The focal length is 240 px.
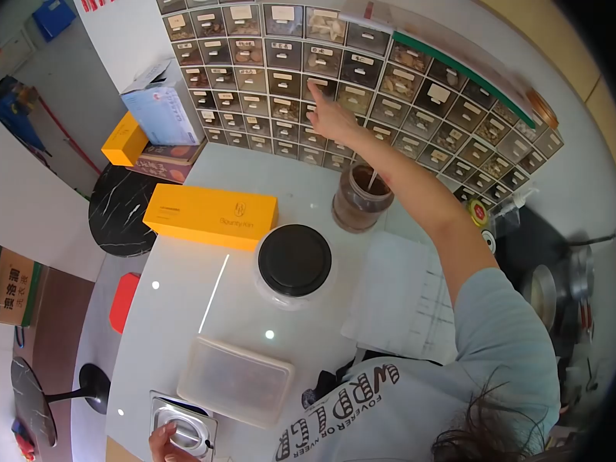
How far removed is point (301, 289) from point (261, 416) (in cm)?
31.6

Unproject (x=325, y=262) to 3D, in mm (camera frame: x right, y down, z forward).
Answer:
(29, 51, 385)

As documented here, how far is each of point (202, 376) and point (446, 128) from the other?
2.609 feet

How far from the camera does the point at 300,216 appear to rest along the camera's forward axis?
62.4 centimetres

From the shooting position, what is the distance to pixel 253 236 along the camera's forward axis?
510 mm

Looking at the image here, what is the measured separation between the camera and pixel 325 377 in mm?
414

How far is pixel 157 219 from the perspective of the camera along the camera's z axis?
0.497m

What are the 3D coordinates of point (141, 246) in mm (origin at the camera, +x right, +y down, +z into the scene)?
(-570, 50, 666)

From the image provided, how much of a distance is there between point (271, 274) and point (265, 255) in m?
0.034

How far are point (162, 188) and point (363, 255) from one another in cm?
55.6

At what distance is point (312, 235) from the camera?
0.403 meters

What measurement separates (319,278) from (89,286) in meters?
1.919

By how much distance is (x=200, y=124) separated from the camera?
2.014ft

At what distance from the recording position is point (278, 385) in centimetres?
42.7

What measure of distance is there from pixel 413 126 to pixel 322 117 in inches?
9.31

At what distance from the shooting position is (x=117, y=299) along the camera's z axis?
0.749 meters

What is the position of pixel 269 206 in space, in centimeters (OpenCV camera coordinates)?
(-8.7, -5.7, 53.3)

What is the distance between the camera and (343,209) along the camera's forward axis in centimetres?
55.4
